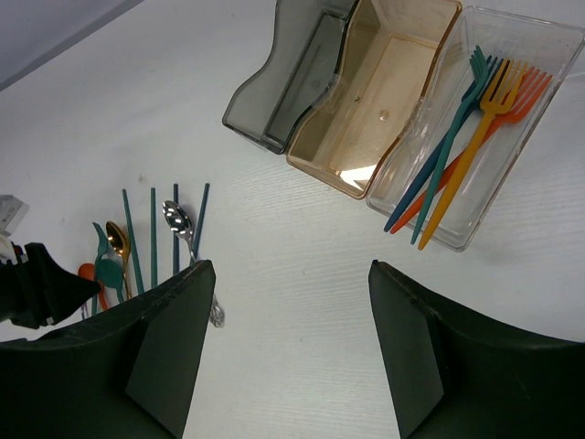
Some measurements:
how far is it point (122, 357) to point (98, 133)
Report lengths in inches.
=> ~21.9 inches
Where along the depth axis is point (375, 70), counting from the camera, in inches?
=> ~13.6 inches
Judge whether point (17, 258) lies more than 38 inches away from the camera. (yes/no)
=> No
How far from the camera would you say point (98, 133) is, in inches?
=> ~21.3 inches
At what distance from the camera does point (473, 76) appear, in inches?
=> ~12.0 inches
Point (189, 136): more than 27 inches from the lens or not? (yes/no)
=> No
